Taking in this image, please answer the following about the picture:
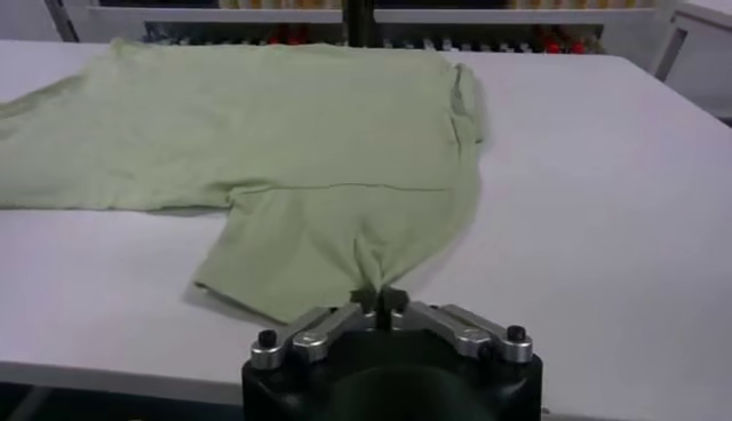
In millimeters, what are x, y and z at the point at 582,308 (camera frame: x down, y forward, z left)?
(57, 232, -131)

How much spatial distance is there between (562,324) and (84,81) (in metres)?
0.648

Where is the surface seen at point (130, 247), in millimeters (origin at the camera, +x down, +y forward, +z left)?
(24, 274, 174)

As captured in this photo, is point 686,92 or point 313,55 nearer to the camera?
point 313,55

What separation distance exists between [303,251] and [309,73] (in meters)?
0.359

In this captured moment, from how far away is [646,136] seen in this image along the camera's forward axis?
398 mm

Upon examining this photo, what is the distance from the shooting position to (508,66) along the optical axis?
566 millimetres

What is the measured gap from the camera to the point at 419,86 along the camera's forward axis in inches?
19.65

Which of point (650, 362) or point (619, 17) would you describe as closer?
point (650, 362)

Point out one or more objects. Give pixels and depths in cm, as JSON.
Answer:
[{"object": "T-shirt", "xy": [299, 149], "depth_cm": 37.8}]

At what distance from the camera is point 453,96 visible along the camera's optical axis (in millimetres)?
469

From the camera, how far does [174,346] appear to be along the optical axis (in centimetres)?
21.3

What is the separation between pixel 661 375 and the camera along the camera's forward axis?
19.9 cm

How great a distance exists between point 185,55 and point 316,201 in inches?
18.48

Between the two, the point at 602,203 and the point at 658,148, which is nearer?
the point at 602,203

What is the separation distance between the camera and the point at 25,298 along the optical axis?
0.240 meters

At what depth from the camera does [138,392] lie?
0.683ft

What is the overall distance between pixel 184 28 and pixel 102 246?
1.566 meters
